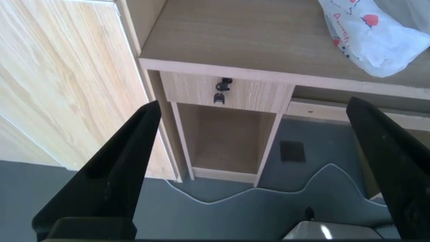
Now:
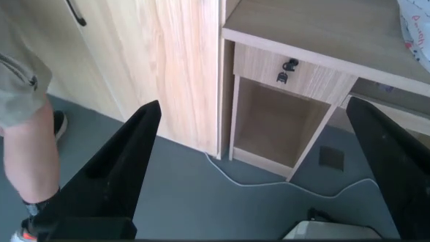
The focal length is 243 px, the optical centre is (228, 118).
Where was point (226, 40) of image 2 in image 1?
[149, 70]
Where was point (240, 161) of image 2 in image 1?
[203, 178]
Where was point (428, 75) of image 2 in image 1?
[360, 71]
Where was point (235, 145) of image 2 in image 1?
[193, 165]
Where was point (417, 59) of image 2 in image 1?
[347, 55]
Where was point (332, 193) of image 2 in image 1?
[299, 187]
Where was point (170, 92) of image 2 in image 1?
[103, 131]
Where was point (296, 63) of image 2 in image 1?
[230, 81]
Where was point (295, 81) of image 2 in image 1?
[234, 98]
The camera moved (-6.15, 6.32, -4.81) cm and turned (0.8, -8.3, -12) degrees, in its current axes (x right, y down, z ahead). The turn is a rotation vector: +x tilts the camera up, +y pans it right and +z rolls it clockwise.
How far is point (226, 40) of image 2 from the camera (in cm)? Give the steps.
Match in image 1: (149, 70)
Lens distortion: small
Corrected for the turn = (149, 70) rotated by (-0.8, 8.3, 12) degrees = (197, 64)
Parallax in x = 197 - 226 = -29 px
Pixels from centre = 197 - 228 = -31 px
Depth = (focal length · move right - pixels from centre · move ahead) / parallax = (243 · (-6.15) - (-31) · (-4.81)) / (-29) = (-1494.45 - 149.11) / (-29) = -1643.56 / (-29) = 56.7 cm
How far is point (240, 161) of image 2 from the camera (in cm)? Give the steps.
Match in image 1: (203, 178)
Lens distortion: small
Corrected for the turn = (203, 178) rotated by (-0.8, 8.3, 12) degrees = (226, 178)
Parallax in y = 178 - 161 = 17 px
Pixels from centre = 178 - 118 = 60 px
Depth = (focal length · move down - pixels from centre · move ahead) / parallax = (243 · 6.32 - 60 · (-4.81)) / 17 = (1535.76 - (-288.6)) / 17 = 1824.36 / 17 = 107.3 cm
